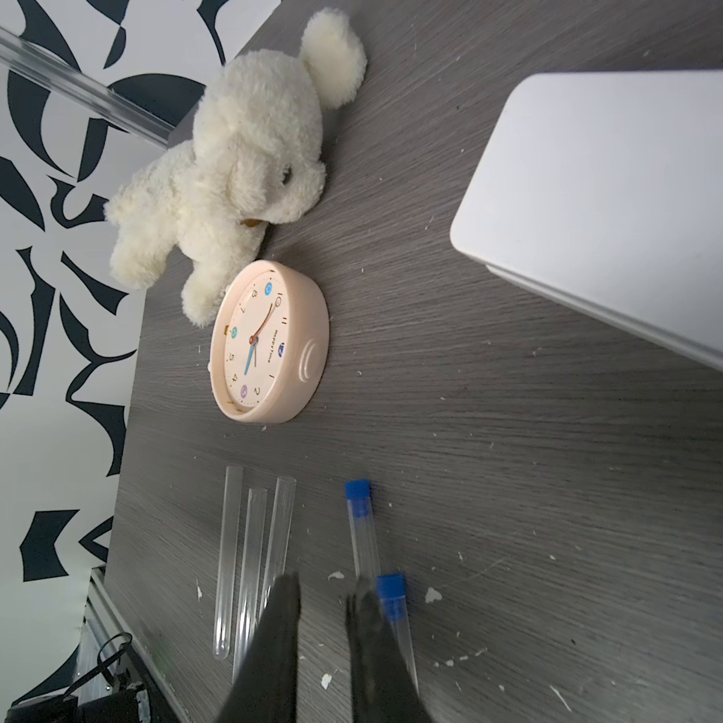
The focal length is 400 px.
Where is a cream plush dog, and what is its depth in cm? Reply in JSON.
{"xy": [240, 179], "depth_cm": 28.0}
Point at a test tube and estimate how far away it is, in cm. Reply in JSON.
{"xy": [365, 548], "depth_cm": 25.0}
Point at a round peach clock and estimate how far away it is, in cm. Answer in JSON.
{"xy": [269, 342], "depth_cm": 30.8}
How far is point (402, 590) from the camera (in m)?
0.222
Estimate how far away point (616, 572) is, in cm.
16.2
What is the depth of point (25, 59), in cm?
60.7
